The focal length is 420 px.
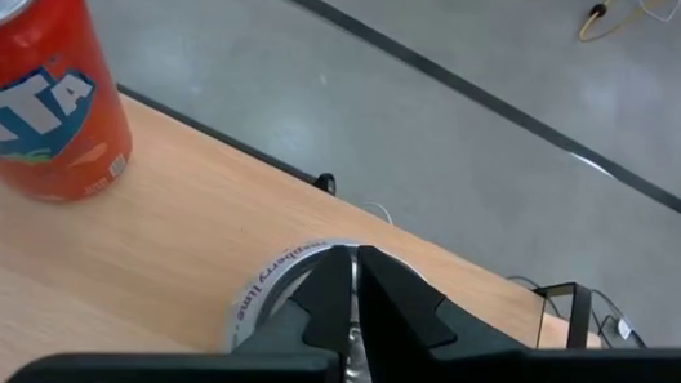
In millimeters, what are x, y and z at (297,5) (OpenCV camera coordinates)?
(-160, -683, 1542)

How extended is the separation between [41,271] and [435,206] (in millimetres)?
1335

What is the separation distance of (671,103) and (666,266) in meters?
0.830

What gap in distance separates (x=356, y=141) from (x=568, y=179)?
879 millimetres

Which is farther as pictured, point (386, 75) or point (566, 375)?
point (386, 75)

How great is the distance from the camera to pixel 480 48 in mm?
1763

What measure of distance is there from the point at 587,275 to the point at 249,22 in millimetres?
1510

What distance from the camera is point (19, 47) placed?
0.364 ft

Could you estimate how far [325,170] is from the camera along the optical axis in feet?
4.448

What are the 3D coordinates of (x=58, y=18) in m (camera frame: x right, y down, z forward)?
(-0.082, -0.050, 0.118)

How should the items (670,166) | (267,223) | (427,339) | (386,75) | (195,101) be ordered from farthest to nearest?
(670,166), (386,75), (195,101), (267,223), (427,339)

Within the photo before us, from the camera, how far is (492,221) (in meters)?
1.498

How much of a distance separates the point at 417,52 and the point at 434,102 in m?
0.222

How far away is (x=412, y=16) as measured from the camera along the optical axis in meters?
1.704

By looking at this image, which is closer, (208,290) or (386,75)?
(208,290)

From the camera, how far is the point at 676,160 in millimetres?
1904

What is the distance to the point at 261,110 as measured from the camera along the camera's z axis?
1.355m

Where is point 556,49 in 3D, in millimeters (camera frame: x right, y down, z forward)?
(961, -632, 1909)

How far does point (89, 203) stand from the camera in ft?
0.683

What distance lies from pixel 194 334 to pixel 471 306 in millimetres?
159

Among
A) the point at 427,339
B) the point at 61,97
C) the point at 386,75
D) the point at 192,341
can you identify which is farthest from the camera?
the point at 386,75

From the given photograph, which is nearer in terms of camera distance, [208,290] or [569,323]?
[208,290]

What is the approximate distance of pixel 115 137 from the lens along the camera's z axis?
18.5 centimetres
